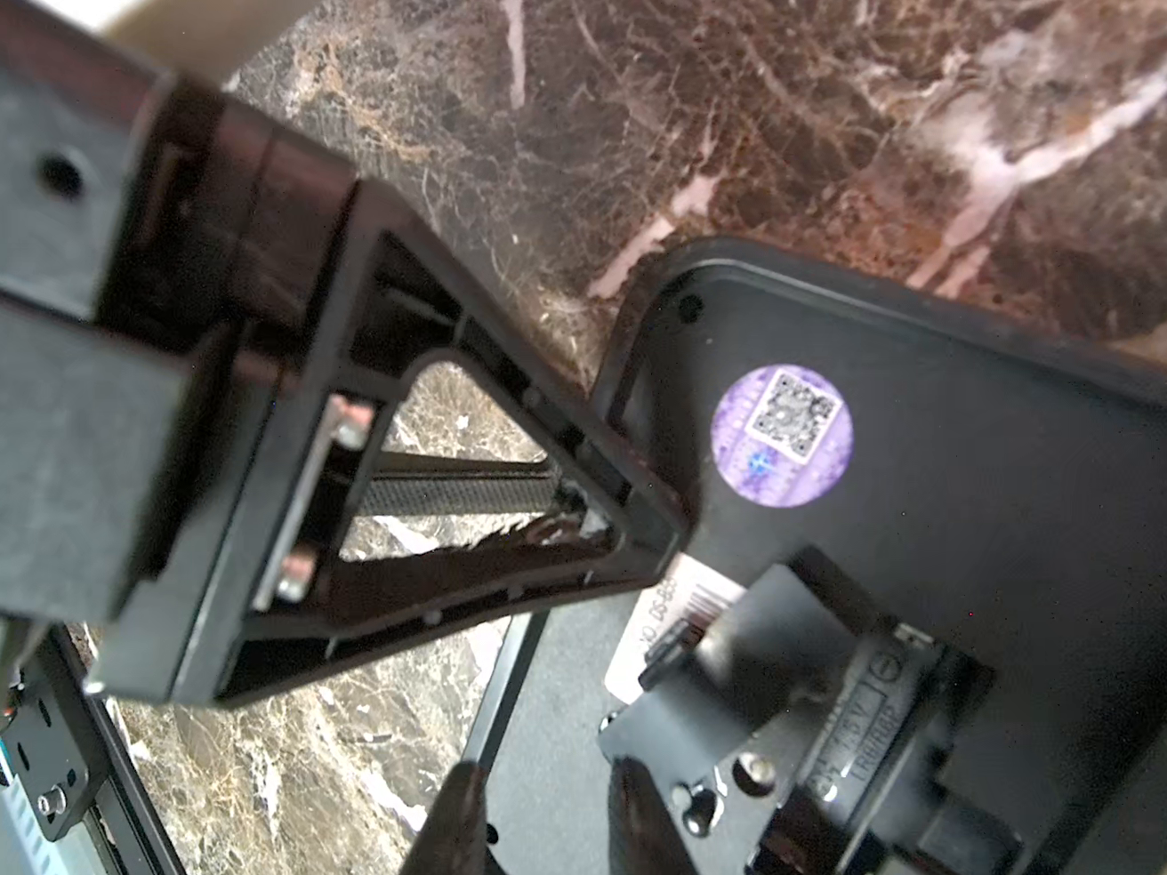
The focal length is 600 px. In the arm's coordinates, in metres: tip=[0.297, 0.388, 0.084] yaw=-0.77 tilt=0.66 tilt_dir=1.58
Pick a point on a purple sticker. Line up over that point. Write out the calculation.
Purple sticker: at (782, 435)
Spot straight below the gripper: (617, 707)
Error right in the picture: about 0.031 m
Error up in the picture: about 0.053 m
Picture right, in the arm's axes = (cos(yaw), sin(yaw)) = (cos(-0.77), sin(-0.77)) = (0.718, -0.696)
Picture up, in the arm's axes = (-sin(yaw), cos(yaw)) = (0.696, 0.718)
Move = error right * picture right + error up * picture up = 0.031 * (0.718, -0.696) + 0.053 * (0.696, 0.718) = (0.059, 0.016) m
Target = tip + move = (0.297, 0.388) + (0.059, 0.016) = (0.356, 0.404) m
Length of the move = sqrt(0.059^2 + 0.016^2) = 0.061 m
Lined up before the move (within 0.02 m)? 0.061 >= 0.02, so no
